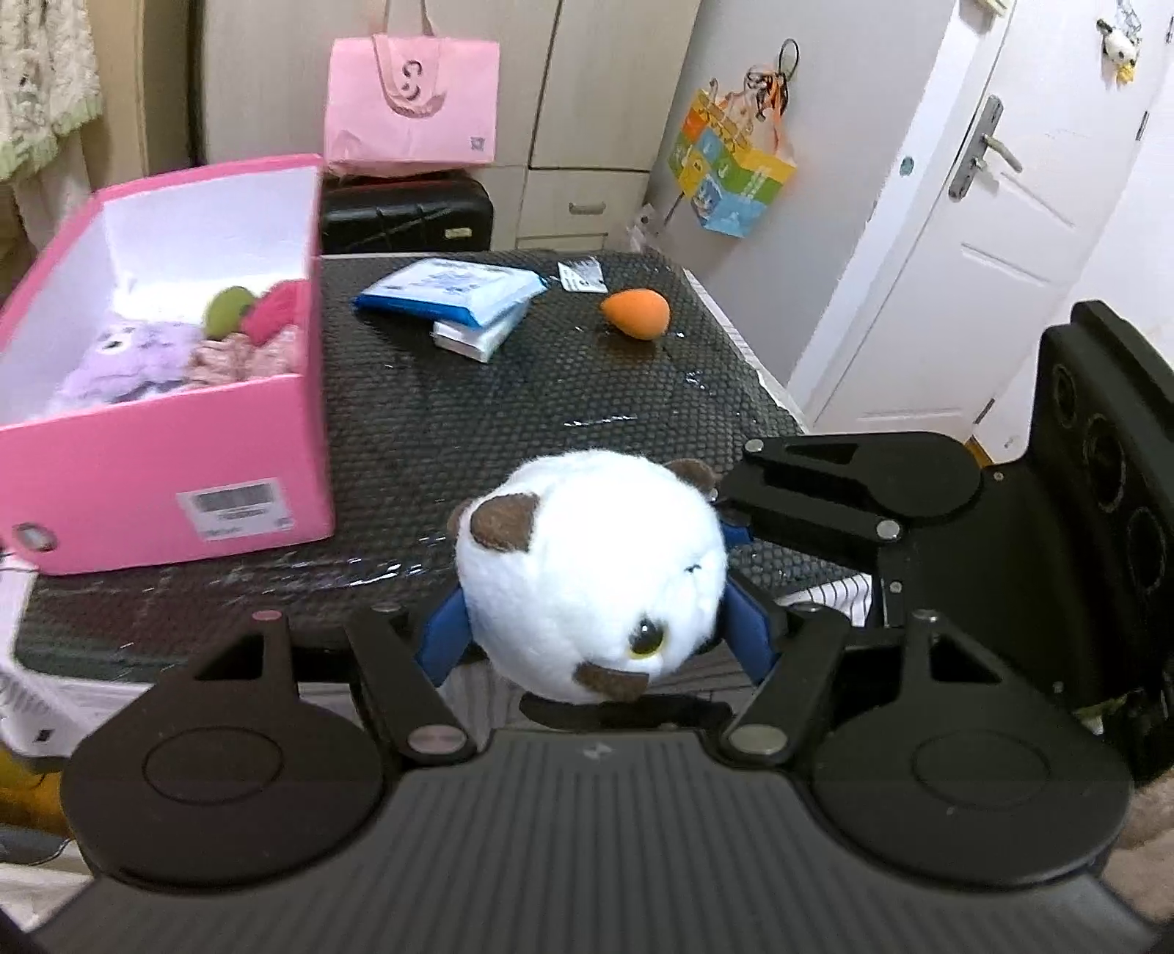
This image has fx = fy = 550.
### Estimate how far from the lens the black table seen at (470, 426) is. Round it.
Around 0.34 m.

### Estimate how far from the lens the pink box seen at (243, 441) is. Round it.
Around 0.19 m.

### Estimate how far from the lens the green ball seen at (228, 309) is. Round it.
Around 0.31 m.

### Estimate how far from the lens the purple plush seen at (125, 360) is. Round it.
Around 0.25 m.

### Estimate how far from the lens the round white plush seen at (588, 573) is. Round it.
Around 0.11 m.

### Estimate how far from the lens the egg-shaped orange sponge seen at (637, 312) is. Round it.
Around 0.42 m.

